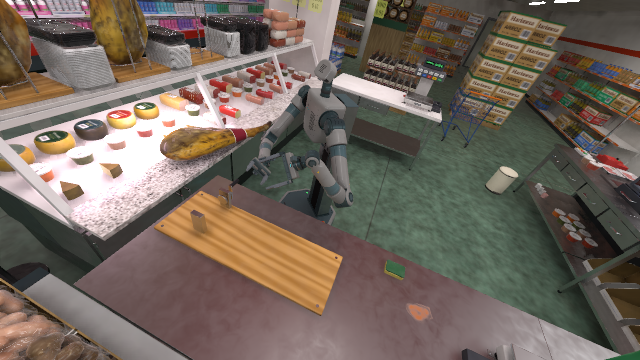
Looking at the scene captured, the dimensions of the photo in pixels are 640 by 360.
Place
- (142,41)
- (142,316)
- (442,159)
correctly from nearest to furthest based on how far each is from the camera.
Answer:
(142,316) → (142,41) → (442,159)

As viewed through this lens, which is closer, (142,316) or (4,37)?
(142,316)

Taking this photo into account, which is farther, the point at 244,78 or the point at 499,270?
the point at 244,78

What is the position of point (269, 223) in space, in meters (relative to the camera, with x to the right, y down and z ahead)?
(-0.268, 0.231, 1.229)

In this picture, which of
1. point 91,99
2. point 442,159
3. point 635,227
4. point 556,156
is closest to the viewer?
point 91,99

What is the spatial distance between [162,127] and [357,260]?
1.806m

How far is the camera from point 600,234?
9.333ft

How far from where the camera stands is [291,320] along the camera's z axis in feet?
3.020

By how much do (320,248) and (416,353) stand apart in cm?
57.0

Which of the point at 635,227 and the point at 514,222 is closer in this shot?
the point at 635,227

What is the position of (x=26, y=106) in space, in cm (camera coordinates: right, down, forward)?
(-123.9, -31.0, 97.8)

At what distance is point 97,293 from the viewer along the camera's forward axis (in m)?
0.865

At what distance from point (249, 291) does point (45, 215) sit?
3.866ft

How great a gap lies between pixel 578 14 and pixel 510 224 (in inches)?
431.29

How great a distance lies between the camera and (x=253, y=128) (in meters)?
1.802

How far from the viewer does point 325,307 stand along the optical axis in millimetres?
982

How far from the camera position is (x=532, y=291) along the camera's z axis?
2.318 metres

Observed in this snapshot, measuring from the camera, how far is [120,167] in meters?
1.406

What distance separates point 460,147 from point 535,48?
2.601 m

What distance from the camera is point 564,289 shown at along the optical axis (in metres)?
2.311

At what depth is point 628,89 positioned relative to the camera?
211.77 inches

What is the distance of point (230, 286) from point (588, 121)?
859.4 cm

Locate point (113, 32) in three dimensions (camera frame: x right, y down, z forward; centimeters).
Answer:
(-110.0, -78.5, 123.4)
